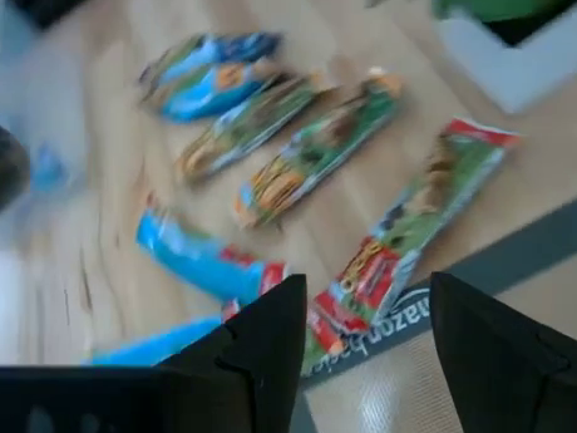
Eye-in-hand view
1. The red-green bar located at <424, 225> is how far from pixel <83, 219>? Roughly is fine.
30 cm
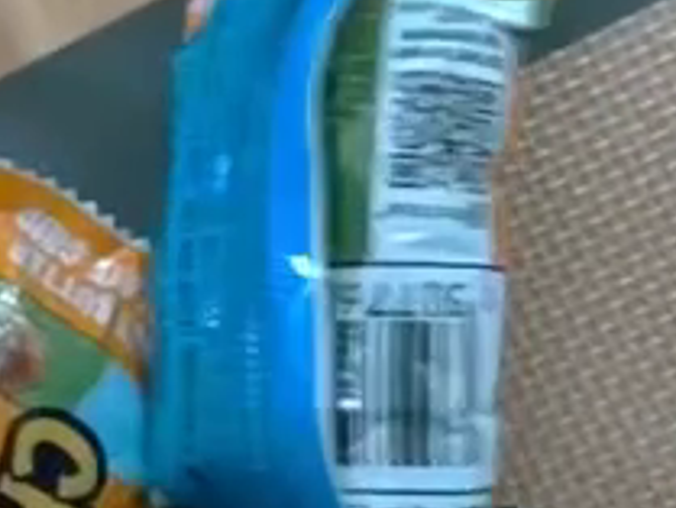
2. Pixel <66, 334> is how far from pixel <315, 134>? Roughly is fine.
3 cm
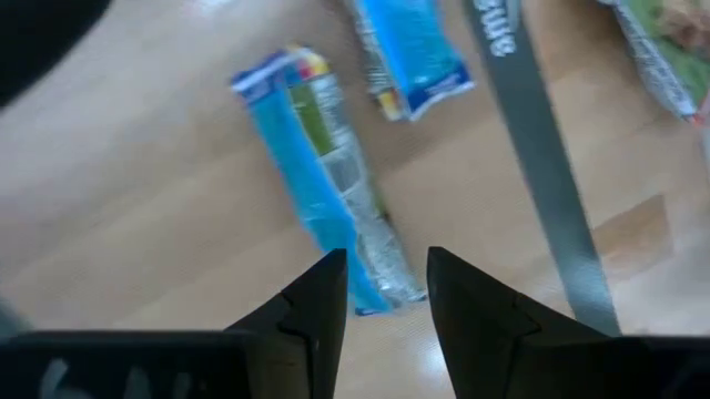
3. The blue-and-white granola bar located at <323, 176> is how far from pixel <376, 379>? Roughly is fine.
14 cm
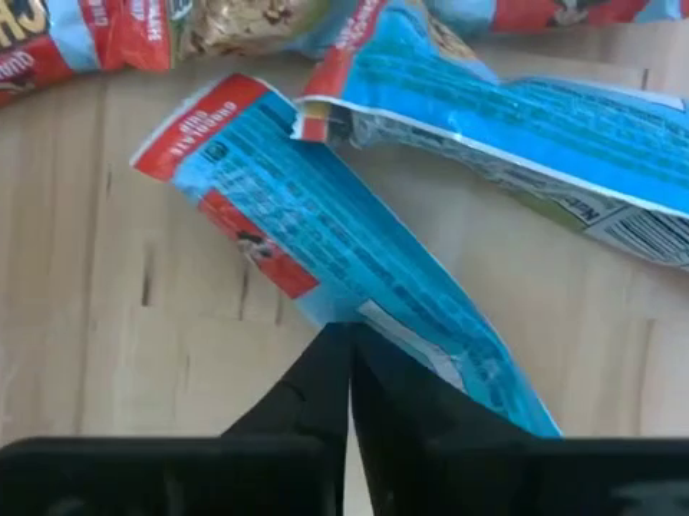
4. The red-wrapped bar located at <27, 45> is how far from pixel <228, 141>? Roughly is fine.
5 cm
